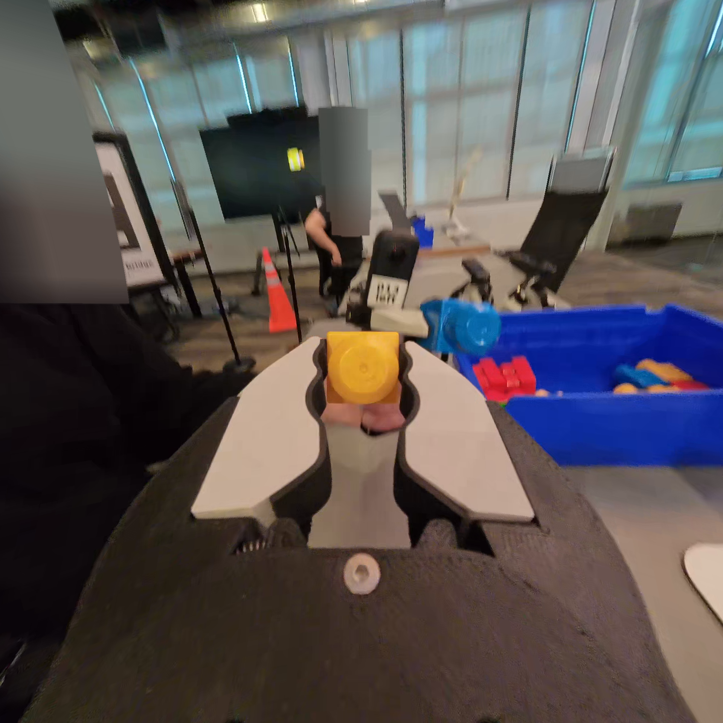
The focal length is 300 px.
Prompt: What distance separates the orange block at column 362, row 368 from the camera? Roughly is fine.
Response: approx. 0.1 metres

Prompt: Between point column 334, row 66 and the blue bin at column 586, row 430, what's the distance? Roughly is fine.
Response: approx. 5.2 metres

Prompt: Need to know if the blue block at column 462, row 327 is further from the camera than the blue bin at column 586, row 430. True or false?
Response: false

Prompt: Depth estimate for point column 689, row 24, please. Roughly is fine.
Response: approx. 3.4 metres

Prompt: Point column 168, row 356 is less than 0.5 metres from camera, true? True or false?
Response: true

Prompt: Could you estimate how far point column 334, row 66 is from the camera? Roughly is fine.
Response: approx. 3.8 metres

